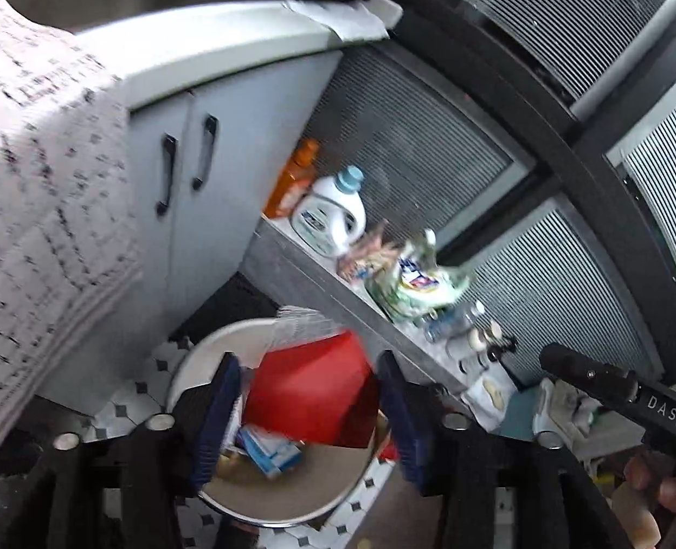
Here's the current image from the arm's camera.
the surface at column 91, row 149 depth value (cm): 18.0
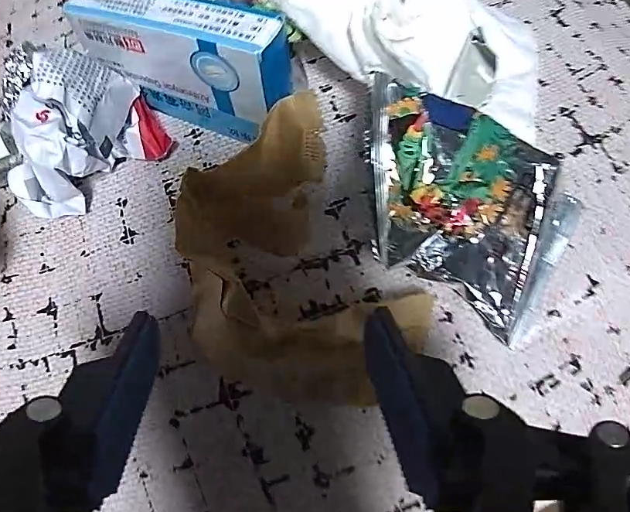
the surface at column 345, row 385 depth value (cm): 17.2
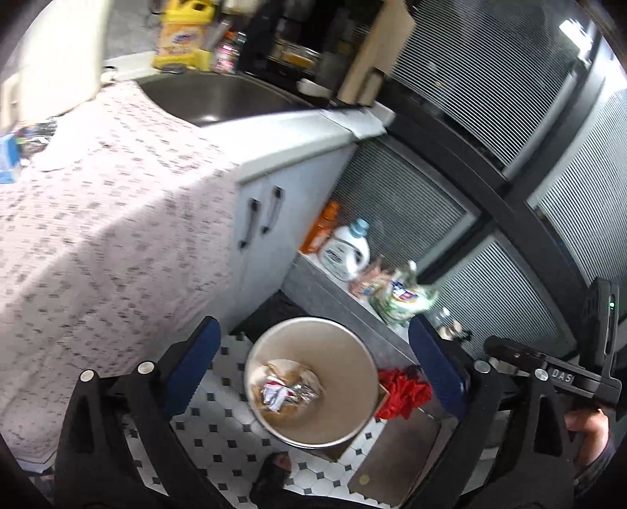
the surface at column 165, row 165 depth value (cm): 21.0
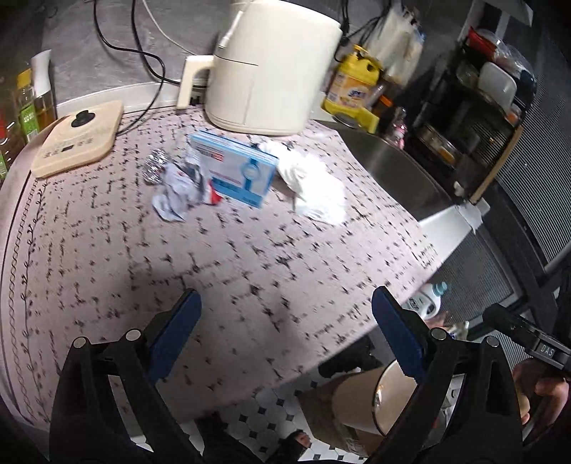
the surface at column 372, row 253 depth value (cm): 27.5
